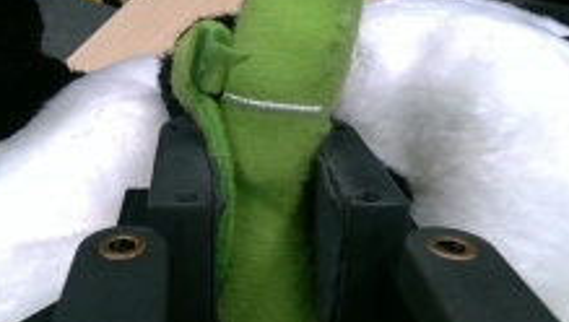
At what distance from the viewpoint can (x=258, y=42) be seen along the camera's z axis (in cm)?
8.5

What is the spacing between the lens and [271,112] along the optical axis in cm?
8.7

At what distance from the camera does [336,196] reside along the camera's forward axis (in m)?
0.078

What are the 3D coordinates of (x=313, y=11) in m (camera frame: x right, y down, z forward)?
(0.004, -0.022, 0.084)

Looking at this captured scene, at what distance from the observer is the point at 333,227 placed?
0.080 meters

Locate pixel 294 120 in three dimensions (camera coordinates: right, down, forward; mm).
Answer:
(1, -6, 88)

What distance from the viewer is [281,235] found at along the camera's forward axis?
9.0 cm

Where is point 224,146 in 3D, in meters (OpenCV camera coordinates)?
(-0.010, -0.002, 0.088)

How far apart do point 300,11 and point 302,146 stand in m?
0.021

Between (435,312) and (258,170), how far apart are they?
36 millimetres

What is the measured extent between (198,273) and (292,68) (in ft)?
0.109

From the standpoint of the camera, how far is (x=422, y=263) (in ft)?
0.222

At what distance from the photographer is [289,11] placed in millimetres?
84

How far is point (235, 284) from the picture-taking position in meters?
0.091

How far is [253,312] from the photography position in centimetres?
9.0
